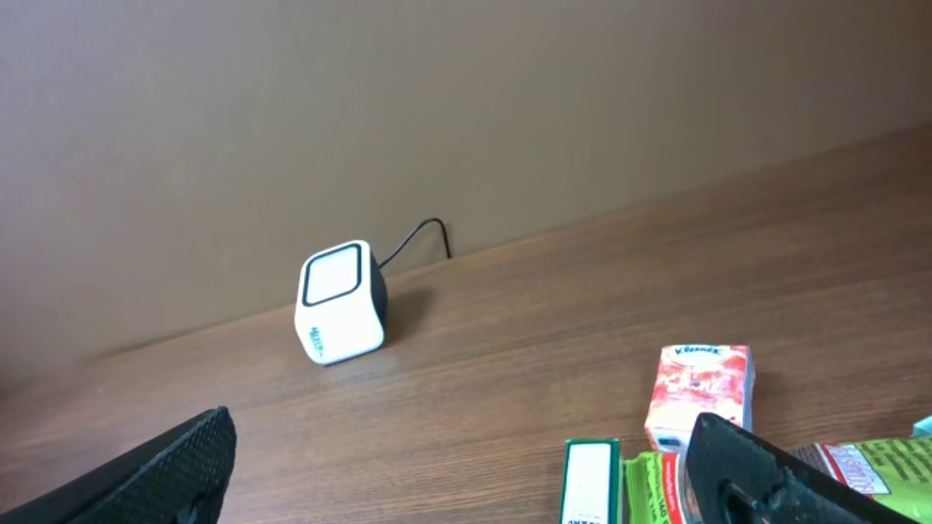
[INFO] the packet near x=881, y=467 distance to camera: 198 mm.
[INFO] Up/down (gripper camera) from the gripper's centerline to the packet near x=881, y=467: Down.
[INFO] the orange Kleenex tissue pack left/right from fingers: Right by 147 mm.
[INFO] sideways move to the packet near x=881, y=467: Right by 177 mm.
